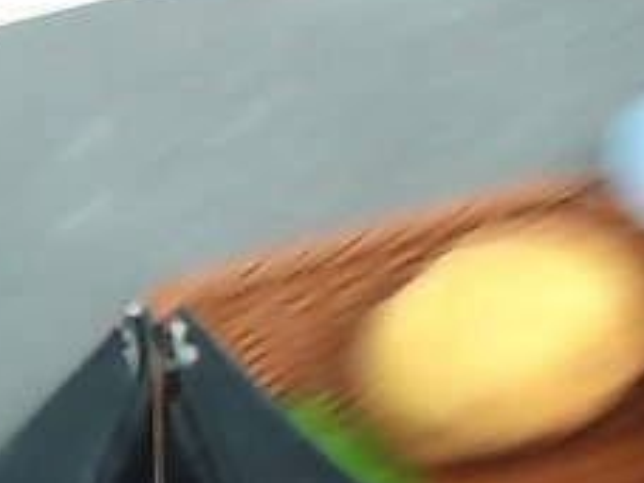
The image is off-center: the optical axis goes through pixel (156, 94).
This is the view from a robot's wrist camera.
[request] Where is the yellow-brown potato located with respect to the camera? Answer as x, y, z in m, with axes x right, y down, z forward.
[reply] (0.105, 0.072, 0.379)
